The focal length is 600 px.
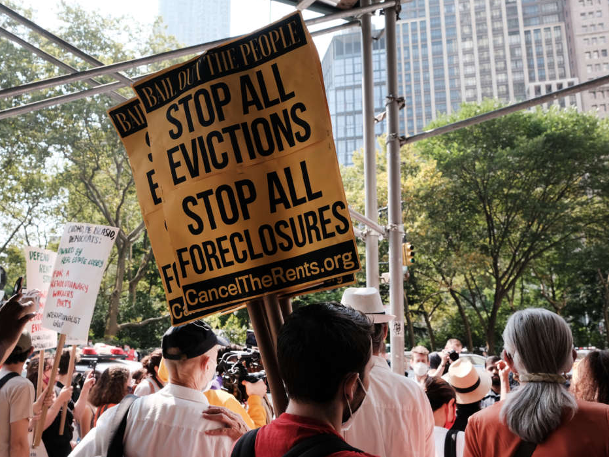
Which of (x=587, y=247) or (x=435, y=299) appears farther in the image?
(x=435, y=299)

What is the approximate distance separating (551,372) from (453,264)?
27.8 meters

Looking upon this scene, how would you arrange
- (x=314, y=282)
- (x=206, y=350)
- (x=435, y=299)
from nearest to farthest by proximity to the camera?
(x=314, y=282) → (x=206, y=350) → (x=435, y=299)

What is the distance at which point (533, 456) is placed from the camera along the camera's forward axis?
89.2 inches

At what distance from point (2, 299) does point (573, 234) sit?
2652 centimetres

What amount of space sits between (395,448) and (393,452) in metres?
0.02

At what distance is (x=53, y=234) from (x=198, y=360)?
2866 cm

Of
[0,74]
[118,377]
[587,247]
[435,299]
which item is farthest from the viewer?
[435,299]

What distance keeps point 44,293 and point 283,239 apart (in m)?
4.31

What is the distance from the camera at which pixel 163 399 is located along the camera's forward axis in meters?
2.81

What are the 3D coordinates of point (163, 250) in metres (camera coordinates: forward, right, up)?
(2.63, -0.63, -0.10)

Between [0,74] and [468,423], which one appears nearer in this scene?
[468,423]

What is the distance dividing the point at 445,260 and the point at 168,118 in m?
28.4

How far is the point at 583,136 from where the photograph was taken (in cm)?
2895

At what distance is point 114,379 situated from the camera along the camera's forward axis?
17.4ft

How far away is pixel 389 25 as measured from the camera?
697 cm

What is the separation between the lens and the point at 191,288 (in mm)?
2473

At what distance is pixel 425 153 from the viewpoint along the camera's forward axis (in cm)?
3177

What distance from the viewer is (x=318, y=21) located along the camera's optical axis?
20.1 feet

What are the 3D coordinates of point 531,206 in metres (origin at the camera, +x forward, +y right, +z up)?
(28.82, 10.73, 1.05)

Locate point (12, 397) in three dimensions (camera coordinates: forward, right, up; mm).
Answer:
(3998, -2005, -1160)

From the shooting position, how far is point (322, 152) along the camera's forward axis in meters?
2.23

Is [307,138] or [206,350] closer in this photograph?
[307,138]
